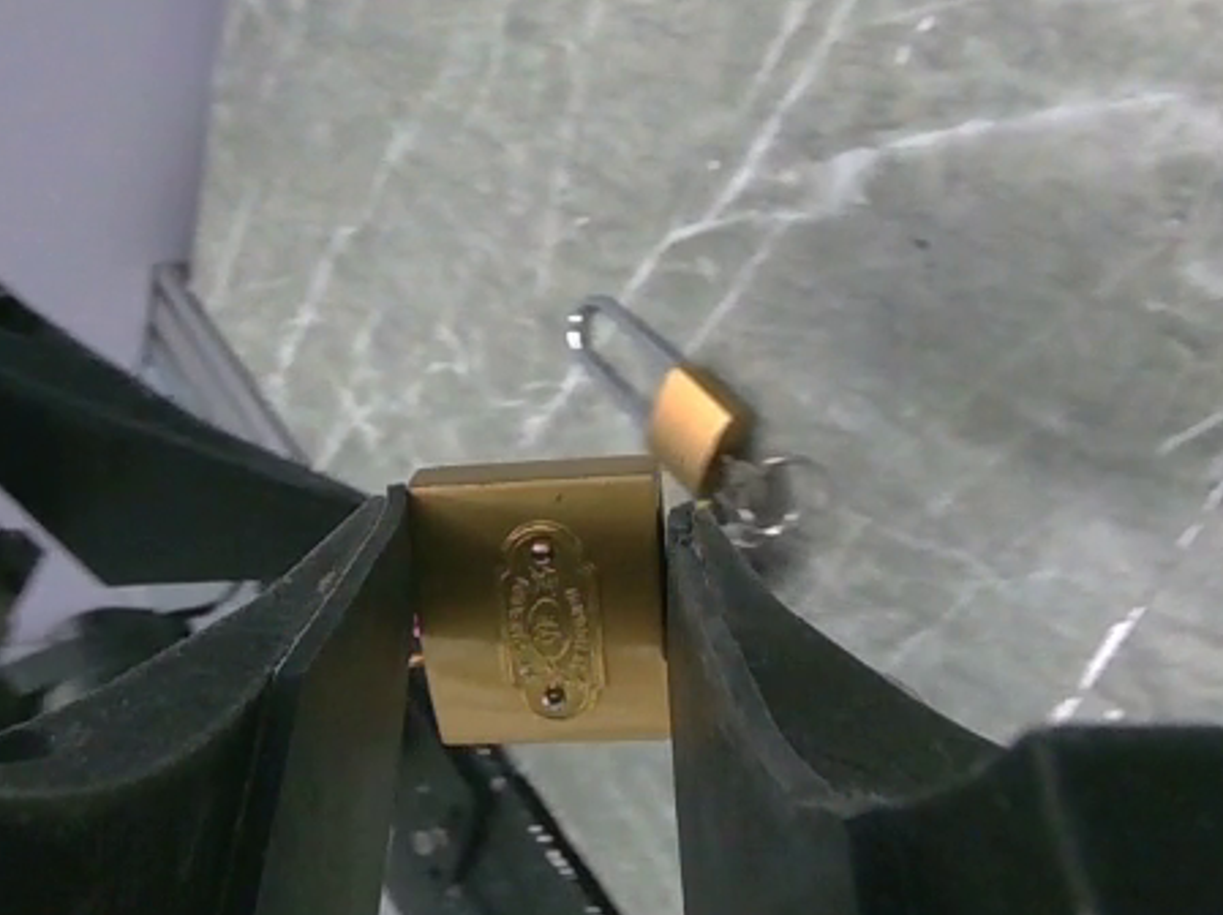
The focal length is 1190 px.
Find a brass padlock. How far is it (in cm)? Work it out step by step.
Location: (537, 532)
Edges: (532, 463), (543, 738)
Size in pixels = sqrt((543 - 532)**2 + (738 - 463)**2) = 275 px
True size ~ 3.5 cm
Depth = focal length * true size / size in pixels = 1190 * 3.5 / 275 = 15.1 cm
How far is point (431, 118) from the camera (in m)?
0.443
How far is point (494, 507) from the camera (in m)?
0.141
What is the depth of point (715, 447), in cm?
32.4
